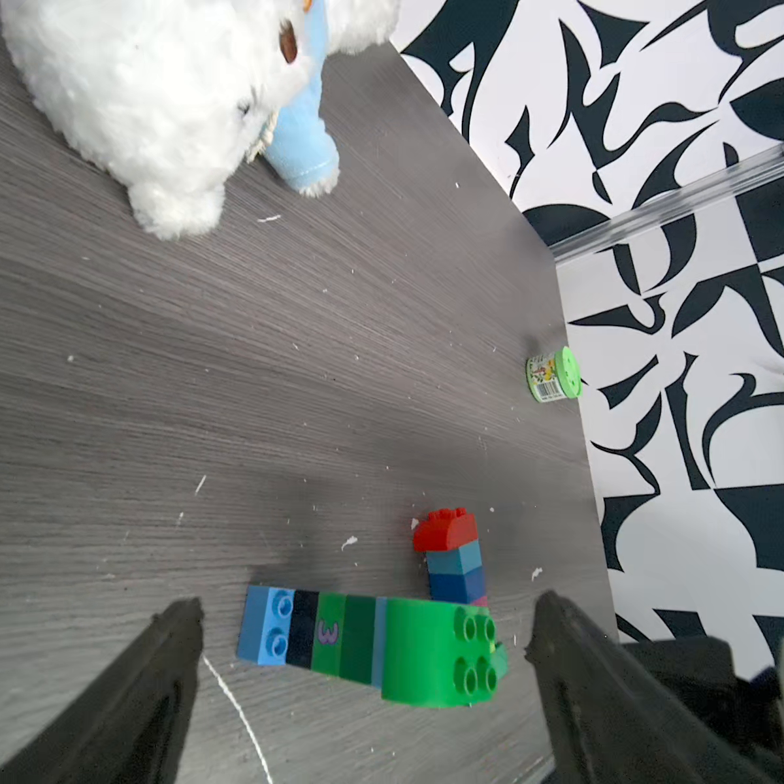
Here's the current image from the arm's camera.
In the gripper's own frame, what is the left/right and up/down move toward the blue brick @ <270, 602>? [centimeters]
The gripper should go 4.5 cm left and 10.0 cm down.

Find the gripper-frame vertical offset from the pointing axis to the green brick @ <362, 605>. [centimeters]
You'd move 7.4 cm down.

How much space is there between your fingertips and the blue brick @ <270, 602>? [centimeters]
The blue brick @ <270, 602> is 13.7 cm away.

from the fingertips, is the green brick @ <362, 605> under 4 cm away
No.

